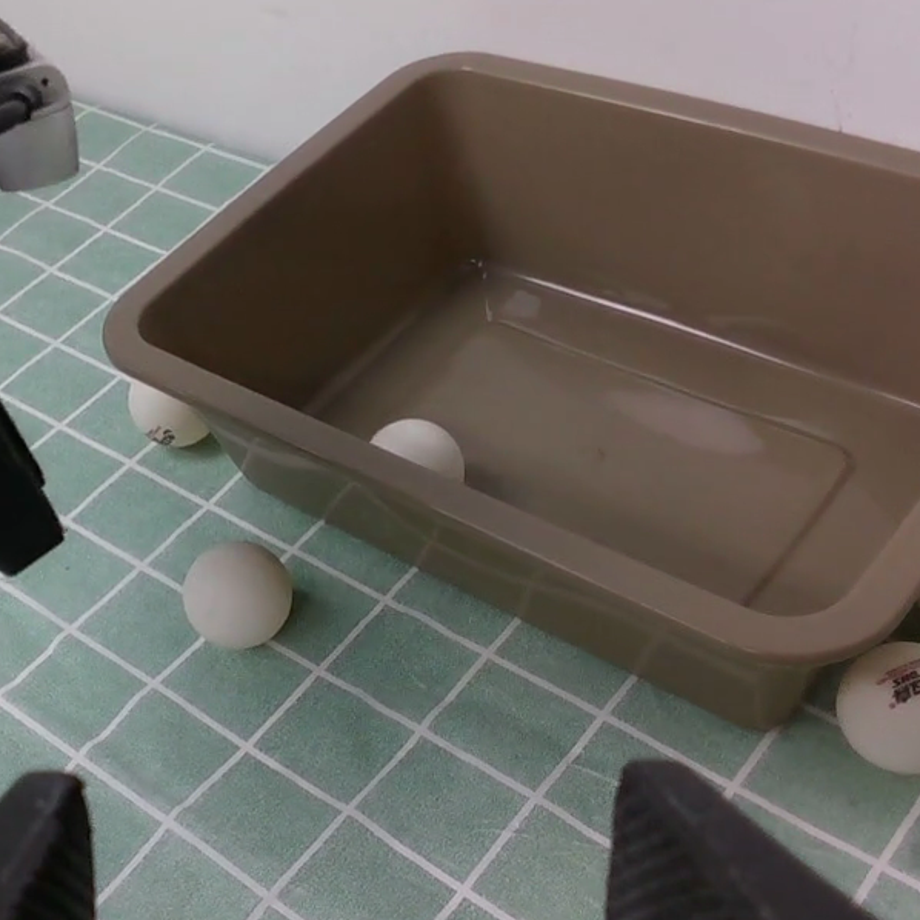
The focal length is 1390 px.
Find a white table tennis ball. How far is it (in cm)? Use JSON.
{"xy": [910, 710], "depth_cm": 41.6}
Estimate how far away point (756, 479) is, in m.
0.534
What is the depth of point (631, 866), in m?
0.110
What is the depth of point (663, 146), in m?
0.555
